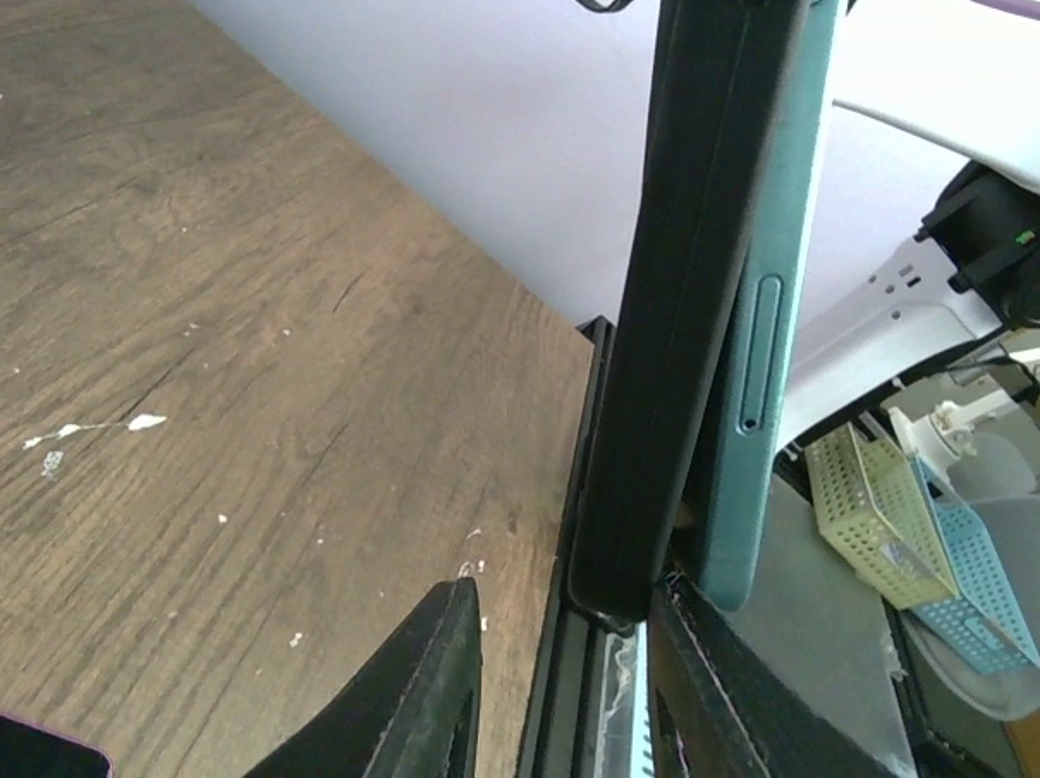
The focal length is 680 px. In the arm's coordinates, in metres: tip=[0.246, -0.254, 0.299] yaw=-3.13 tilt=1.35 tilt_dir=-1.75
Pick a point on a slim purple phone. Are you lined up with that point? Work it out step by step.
Slim purple phone: at (31, 751)
Going straight down, the gripper lands at: (561, 616)
Gap right in the picture ≈ -0.036 m
Gap up in the picture ≈ 0.051 m (measured parallel to the ground, though from here the point appears below the landing spot)
Picture right, in the arm's axes = (cos(yaw), sin(yaw)) = (cos(-3.13), sin(-3.13)) = (-1.000, -0.012)
Picture up, in the arm's axes = (-sin(yaw), cos(yaw)) = (0.012, -1.000)
Move = gap right × picture right + gap up × picture up = -0.036 × (-1.000, -0.012) + 0.051 × (0.012, -1.000) = (0.037, -0.051) m
Goal = tip + move = (0.246, -0.254) + (0.037, -0.051) = (0.283, -0.305) m
Distance to move = √(0.037² + (-0.051)²) = 0.063 m
Lined up (within 0.02 m)? 0.063 ≥ 0.02, so no
